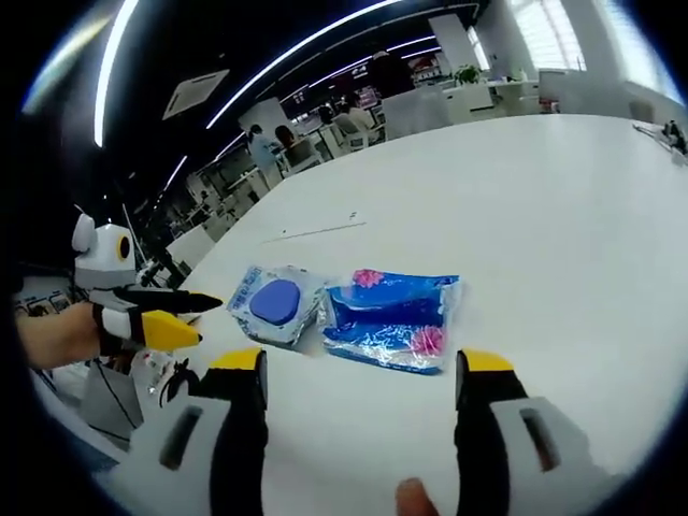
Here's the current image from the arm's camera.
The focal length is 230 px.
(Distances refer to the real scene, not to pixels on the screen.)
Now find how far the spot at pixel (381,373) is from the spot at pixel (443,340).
Between the spot at pixel (443,340) and the spot at pixel (381,373), the distance is 6.3 centimetres.
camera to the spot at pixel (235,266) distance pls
Relative to the camera, the spot at pixel (235,266) sits at a depth of 52.6 centimetres.
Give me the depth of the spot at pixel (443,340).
The spot at pixel (443,340) lies at roughly 17.4 centimetres from the camera.
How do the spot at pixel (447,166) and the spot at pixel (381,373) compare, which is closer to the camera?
Of the two, the spot at pixel (447,166) and the spot at pixel (381,373), the one nearest the camera is the spot at pixel (381,373).
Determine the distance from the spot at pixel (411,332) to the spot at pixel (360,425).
The straight-line distance between the spot at pixel (411,332) and the spot at pixel (360,425) is 9.7 centimetres.
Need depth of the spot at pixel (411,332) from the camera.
The distance from the camera to the spot at pixel (411,332) is 19.5 centimetres.
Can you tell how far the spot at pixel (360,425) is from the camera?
The photo places the spot at pixel (360,425) at a depth of 14.8 centimetres.
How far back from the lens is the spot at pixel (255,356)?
From the lens, the spot at pixel (255,356) is about 9.1 centimetres away.
